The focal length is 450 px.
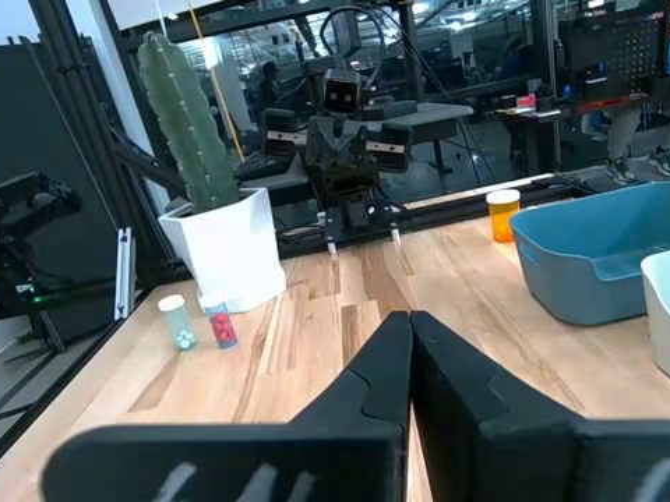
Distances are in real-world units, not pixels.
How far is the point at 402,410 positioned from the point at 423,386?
2.4 cm

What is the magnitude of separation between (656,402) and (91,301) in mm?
811

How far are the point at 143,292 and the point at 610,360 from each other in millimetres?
692

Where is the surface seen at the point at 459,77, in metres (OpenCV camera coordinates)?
(0.985, -1.365, 3.474)

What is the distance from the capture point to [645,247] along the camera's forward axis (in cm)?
48.7

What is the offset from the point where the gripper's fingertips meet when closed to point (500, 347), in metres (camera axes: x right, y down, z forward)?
(0.132, 0.070, 0.293)

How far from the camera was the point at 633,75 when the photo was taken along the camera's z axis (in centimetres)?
209.7

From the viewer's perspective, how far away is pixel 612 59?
6.743 ft

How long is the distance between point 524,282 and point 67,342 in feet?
9.556

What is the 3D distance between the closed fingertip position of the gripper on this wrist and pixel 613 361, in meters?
0.323

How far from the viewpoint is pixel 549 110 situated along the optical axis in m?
2.293

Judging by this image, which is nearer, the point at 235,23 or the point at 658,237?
the point at 658,237

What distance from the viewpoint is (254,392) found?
16.86 inches

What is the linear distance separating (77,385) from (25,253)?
39.5 centimetres

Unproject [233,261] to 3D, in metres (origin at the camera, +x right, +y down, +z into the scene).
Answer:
(-0.127, 0.013, 0.585)

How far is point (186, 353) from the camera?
53.5 cm

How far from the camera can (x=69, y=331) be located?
276.9 cm

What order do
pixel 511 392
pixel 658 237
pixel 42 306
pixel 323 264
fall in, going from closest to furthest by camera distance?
1. pixel 511 392
2. pixel 658 237
3. pixel 323 264
4. pixel 42 306

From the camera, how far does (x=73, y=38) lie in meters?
0.663

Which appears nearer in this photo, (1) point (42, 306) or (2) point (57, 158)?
(1) point (42, 306)

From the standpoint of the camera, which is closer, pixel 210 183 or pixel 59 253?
pixel 210 183

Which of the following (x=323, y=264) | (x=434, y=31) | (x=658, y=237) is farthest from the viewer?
(x=434, y=31)

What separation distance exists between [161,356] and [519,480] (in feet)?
1.815

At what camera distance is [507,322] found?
1.429 feet

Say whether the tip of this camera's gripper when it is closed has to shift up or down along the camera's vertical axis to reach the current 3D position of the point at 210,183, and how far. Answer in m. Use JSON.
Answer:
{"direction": "up", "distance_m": 0.105}

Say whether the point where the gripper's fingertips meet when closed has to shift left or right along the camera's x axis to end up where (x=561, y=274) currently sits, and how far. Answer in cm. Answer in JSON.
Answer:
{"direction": "right", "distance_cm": 17.9}

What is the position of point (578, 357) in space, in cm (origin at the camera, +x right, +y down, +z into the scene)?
(20.4, 9.0, 36.2)
